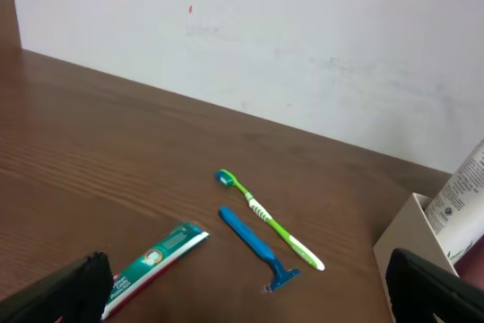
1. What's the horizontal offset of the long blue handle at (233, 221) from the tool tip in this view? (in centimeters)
left 1cm
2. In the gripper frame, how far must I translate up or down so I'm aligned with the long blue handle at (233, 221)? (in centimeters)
down 13cm
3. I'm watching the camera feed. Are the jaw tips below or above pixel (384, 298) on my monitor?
above
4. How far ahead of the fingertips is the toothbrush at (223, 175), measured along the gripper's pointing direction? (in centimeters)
28cm
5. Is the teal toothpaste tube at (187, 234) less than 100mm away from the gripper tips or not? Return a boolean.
false
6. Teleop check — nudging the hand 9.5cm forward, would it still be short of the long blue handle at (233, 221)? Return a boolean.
true
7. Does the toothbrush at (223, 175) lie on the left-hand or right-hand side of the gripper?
left
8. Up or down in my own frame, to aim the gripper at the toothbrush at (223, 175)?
down
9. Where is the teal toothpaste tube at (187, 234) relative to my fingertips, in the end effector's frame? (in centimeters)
left 6cm; down 13cm; forward 16cm
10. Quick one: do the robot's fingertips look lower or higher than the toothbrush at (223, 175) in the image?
lower
